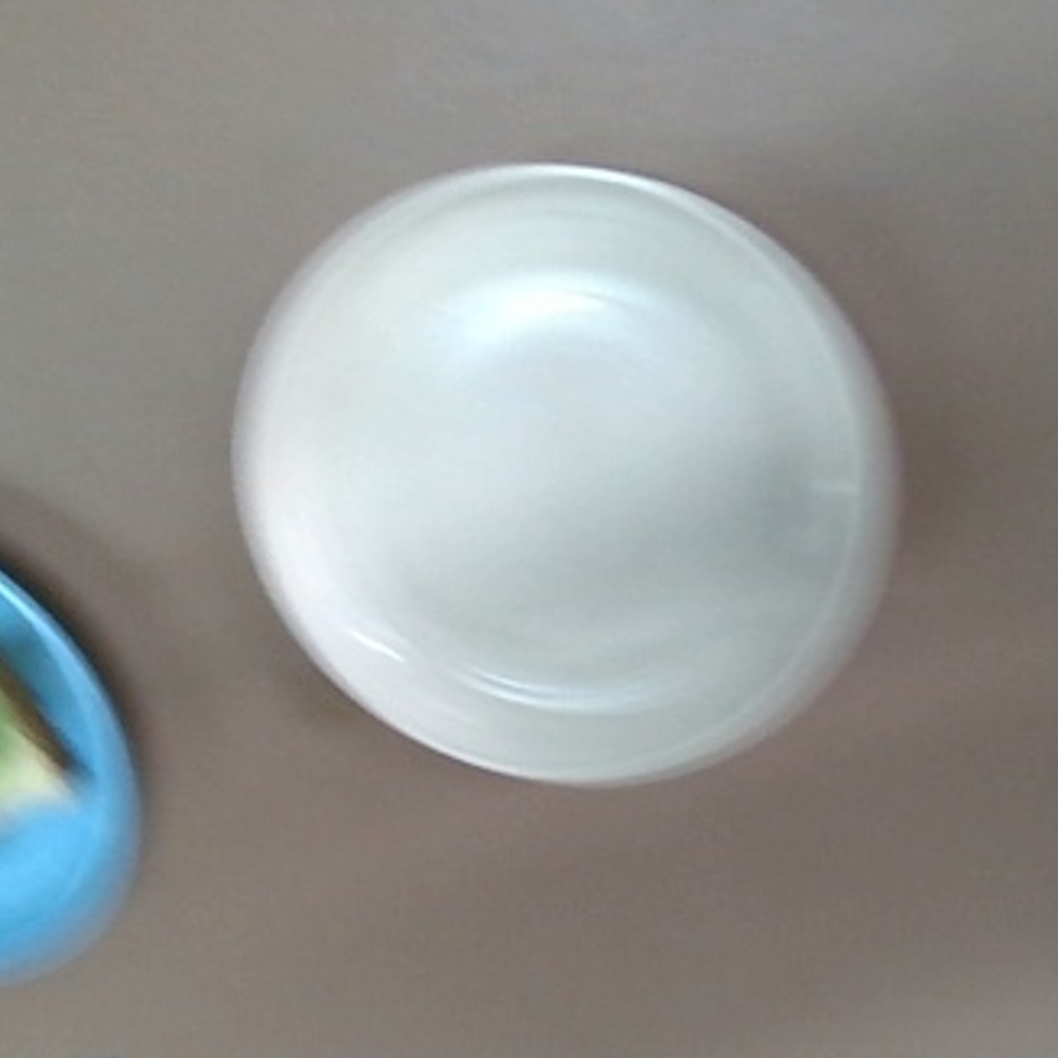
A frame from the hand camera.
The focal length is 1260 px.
will need to grip the cream plate seen at (566, 475), how wide is it
[cm] Just the number.
21.3

How much is the distance from the blue plate seen at (30, 881) to the cream plate seen at (566, 475), in cm? Just the number.
27.1

